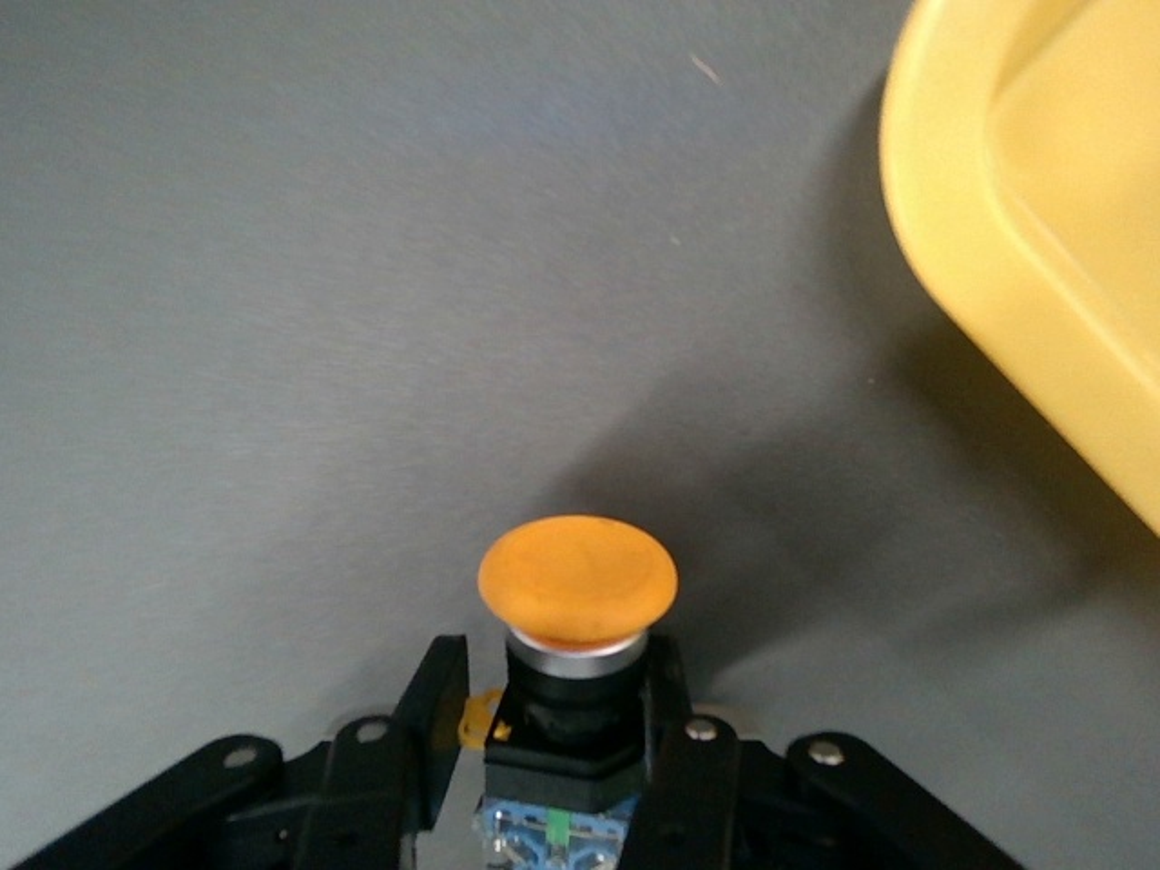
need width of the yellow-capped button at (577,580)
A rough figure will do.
0.04 m

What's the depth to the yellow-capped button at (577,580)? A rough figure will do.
0.13 m

